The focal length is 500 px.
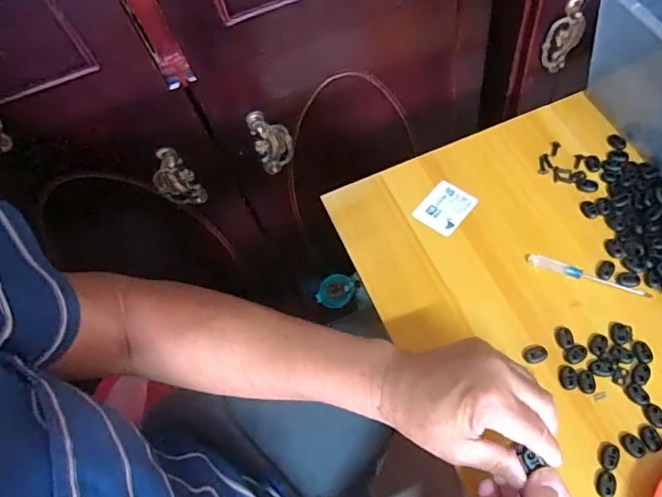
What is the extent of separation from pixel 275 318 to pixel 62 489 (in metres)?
0.182

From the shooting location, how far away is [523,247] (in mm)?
510

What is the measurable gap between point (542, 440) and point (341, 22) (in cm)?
40.8

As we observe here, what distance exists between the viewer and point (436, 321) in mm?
484

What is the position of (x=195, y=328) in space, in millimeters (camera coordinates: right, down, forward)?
(-99, 62, 386)

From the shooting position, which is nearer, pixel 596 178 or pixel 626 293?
pixel 626 293

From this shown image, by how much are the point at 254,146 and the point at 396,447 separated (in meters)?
0.602

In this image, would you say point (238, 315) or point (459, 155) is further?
point (459, 155)

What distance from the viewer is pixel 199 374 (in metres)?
0.394

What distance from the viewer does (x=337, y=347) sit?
1.236 ft

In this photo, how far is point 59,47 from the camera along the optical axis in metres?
0.442

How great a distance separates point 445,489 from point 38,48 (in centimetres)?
81.7

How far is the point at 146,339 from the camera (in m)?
0.387

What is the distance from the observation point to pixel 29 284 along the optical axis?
1.100 ft

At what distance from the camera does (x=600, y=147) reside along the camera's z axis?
554 millimetres

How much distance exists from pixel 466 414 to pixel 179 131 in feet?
1.340

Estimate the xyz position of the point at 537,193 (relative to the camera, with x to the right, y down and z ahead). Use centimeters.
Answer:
(23.0, -6.0, 54.1)

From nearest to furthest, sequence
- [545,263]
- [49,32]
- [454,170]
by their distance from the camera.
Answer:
[49,32], [545,263], [454,170]

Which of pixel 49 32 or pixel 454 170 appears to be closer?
pixel 49 32

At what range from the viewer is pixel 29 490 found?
0.233 m

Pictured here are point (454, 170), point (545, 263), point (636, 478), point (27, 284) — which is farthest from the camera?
point (454, 170)

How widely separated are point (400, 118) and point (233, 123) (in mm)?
203

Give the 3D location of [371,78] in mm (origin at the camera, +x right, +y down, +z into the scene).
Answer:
(49, -186, 586)
